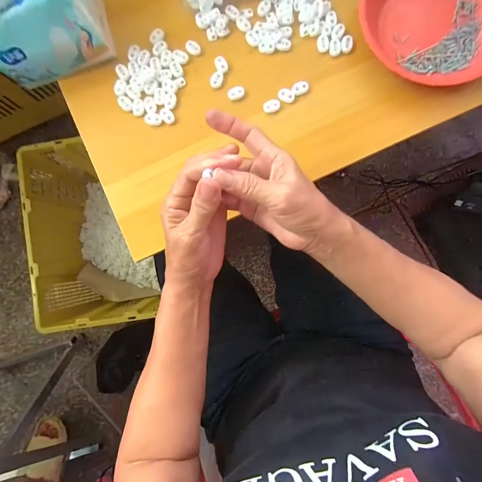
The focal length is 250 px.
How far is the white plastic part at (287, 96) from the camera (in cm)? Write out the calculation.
Opposite edges: (277, 96), (295, 96)
True span ≈ 2.5 cm
Span in the image = 295 - 277 = 18 px
Depth = focal length · true span / span in the image = 250 · 2.5 / 18 = 34.7 cm
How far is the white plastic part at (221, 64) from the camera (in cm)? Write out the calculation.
Opposite edges: (221, 56), (222, 73)
True span ≈ 2.3 cm
Span in the image = √((222 - 221)² + (73 - 56)²) = 17 px
Depth = focal length · true span / span in the image = 250 · 2.3 / 17 = 33.8 cm
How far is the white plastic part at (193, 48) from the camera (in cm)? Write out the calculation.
Opposite edges: (185, 48), (201, 48)
True span ≈ 2.2 cm
Span in the image = 201 - 185 = 16 px
Depth = focal length · true span / span in the image = 250 · 2.2 / 16 = 34.4 cm
